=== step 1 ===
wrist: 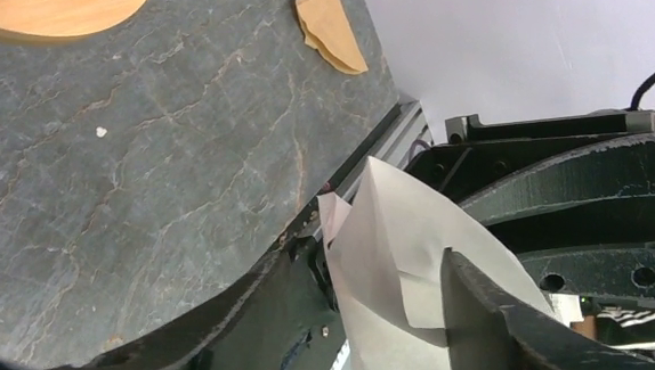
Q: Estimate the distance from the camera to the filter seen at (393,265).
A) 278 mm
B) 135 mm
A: B)
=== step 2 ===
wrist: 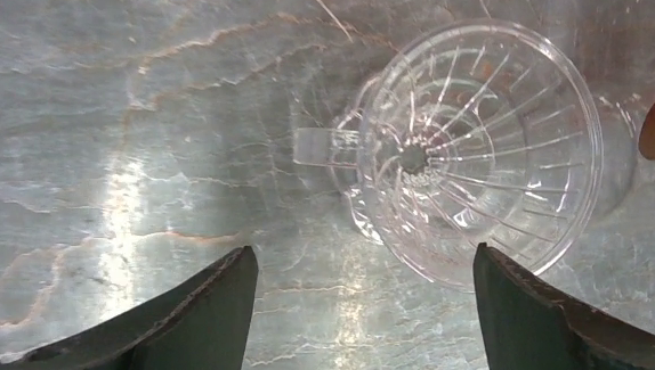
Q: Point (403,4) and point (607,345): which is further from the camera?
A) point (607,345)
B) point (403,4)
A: B)
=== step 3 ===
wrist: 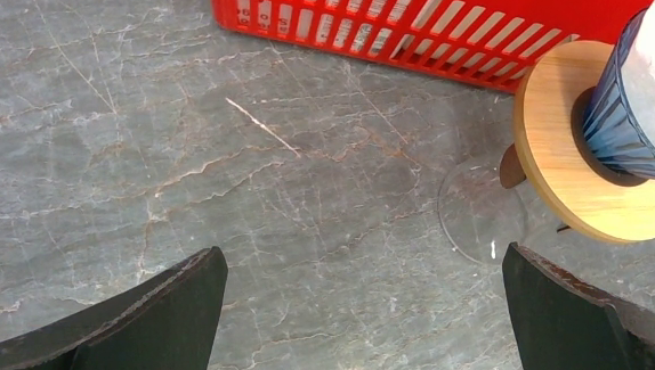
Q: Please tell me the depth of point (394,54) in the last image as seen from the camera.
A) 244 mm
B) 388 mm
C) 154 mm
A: B)
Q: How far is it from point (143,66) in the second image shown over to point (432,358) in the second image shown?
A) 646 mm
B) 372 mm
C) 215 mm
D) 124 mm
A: C)
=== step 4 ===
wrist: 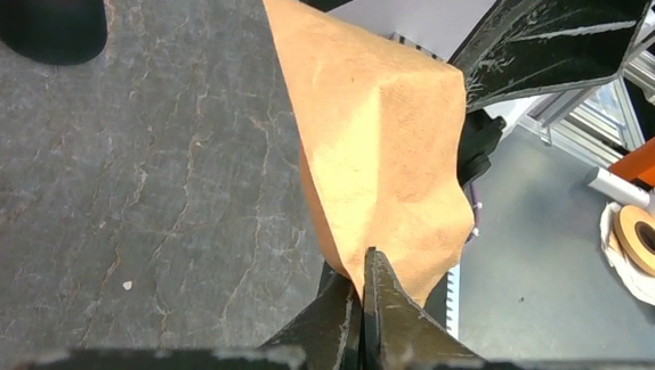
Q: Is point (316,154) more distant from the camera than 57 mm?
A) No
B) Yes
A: B)
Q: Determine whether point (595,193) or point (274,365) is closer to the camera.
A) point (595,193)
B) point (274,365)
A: B)
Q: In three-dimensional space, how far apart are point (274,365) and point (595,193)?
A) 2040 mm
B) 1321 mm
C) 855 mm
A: C)
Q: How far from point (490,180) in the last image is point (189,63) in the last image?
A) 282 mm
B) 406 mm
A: B)
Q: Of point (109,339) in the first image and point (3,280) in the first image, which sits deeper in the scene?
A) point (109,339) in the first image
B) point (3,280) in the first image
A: A)
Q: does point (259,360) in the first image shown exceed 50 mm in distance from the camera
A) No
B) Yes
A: B)
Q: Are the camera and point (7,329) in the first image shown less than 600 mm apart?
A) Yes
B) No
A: A)
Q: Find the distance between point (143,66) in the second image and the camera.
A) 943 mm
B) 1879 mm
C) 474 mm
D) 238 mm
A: D)
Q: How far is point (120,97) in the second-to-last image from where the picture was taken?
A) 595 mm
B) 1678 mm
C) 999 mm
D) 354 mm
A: D)
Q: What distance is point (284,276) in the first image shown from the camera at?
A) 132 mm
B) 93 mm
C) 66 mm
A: A)
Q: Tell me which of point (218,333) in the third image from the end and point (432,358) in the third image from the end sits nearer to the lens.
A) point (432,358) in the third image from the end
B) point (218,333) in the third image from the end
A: B)
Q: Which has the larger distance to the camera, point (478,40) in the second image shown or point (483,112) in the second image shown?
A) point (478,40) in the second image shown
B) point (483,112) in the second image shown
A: B)
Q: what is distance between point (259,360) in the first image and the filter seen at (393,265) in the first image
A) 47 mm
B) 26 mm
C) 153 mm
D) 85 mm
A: A)
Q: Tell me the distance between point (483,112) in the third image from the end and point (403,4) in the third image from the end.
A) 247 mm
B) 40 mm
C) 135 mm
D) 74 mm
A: D)
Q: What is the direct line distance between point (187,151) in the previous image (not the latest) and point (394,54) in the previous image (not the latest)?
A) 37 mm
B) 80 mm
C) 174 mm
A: C)
